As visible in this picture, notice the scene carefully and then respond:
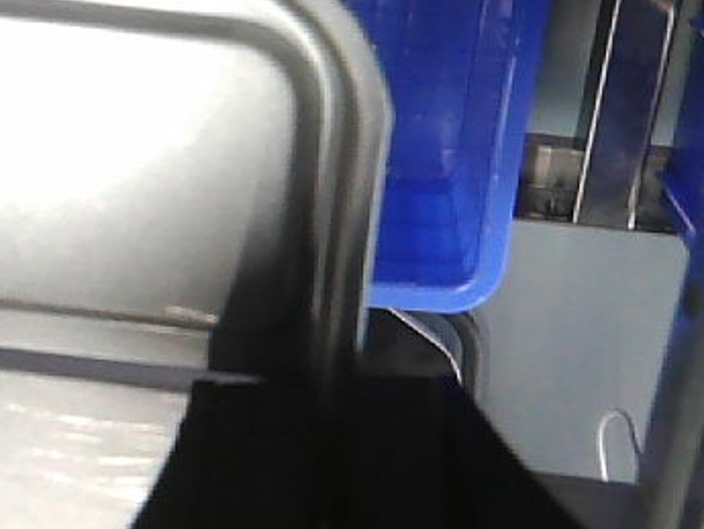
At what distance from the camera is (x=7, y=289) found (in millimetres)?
113

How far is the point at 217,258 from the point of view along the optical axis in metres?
0.112

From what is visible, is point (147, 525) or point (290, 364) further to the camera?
point (290, 364)

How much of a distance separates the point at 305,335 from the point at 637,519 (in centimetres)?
6.5

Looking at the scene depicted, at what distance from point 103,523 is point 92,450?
14 mm

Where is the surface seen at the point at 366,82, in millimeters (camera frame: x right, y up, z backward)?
(2, 20, -110)

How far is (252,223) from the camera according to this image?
11.1cm

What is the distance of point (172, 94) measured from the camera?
110 millimetres

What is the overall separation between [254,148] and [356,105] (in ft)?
0.040

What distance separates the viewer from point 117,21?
110mm

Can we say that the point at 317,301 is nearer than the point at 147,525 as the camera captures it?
No

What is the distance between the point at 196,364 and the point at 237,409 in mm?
13

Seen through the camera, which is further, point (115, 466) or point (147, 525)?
point (115, 466)

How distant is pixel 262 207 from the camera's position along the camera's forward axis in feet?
0.364

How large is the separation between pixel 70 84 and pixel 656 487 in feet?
0.312

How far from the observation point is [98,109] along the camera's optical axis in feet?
0.356

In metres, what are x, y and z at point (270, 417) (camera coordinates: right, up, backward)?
(-0.008, -0.016, -0.105)

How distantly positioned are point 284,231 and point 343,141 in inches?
0.48

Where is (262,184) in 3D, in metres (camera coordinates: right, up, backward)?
(-0.010, 0.009, -0.110)

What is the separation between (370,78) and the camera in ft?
0.361

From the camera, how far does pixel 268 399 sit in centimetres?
10.7
